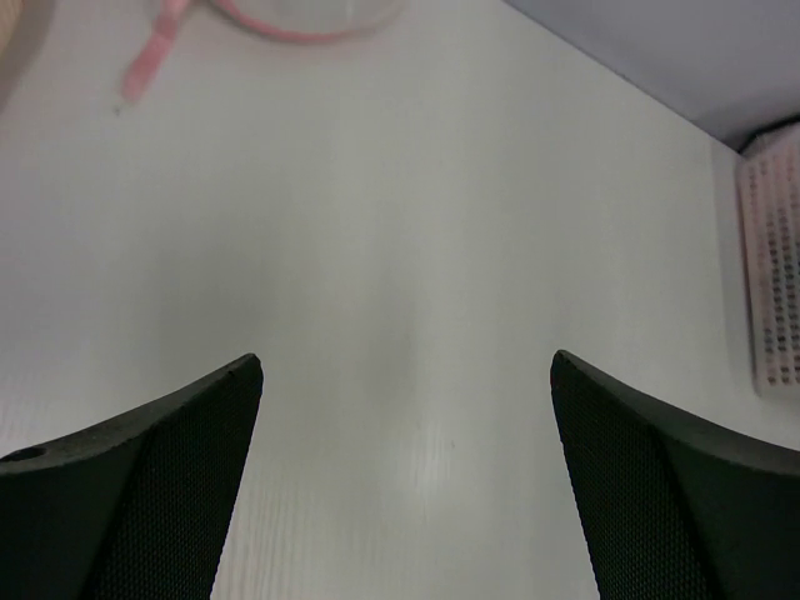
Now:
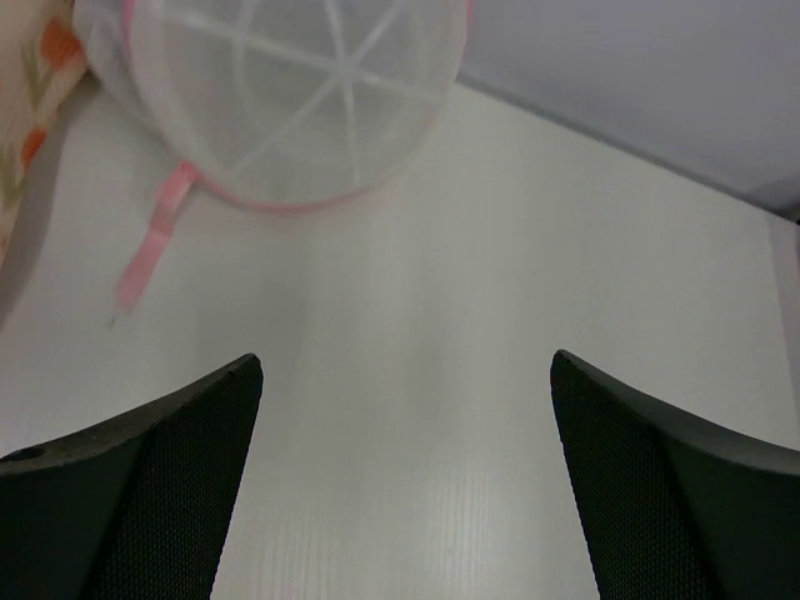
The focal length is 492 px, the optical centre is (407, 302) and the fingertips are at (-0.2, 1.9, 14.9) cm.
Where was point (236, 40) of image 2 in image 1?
out of view
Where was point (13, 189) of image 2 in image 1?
out of view
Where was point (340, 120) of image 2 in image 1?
out of view
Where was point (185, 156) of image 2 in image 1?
out of view
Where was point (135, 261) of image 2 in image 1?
[140, 59]
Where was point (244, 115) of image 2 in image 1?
out of view
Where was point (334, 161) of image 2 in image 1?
out of view
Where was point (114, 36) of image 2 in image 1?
out of view
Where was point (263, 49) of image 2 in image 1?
out of view
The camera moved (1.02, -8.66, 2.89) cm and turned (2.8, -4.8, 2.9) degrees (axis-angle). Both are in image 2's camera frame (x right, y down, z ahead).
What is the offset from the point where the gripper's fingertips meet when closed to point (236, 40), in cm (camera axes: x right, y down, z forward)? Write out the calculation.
In image 1: out of view, so can't triangulate
Depth by eye: about 19.6 cm
Right of the camera: about -6.9 cm
Down from the camera: about -10.6 cm
Offset = (right, down, depth) - fingertips = (-6.9, -10.6, 19.6) - (-0.2, 1.9, 14.9) = (-6.7, -12.5, 4.7) cm
Between the fingers? no
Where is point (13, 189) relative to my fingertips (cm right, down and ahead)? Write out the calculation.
In image 1: out of view, so can't triangulate
Depth by eye: about 19.9 cm
Right of the camera: about -16.2 cm
Down from the camera: about -4.6 cm
Offset = (right, down, depth) - fingertips = (-16.2, -4.6, 19.9) - (-0.2, 1.9, 14.9) = (-16.0, -6.5, 5.0) cm
Between the fingers? no
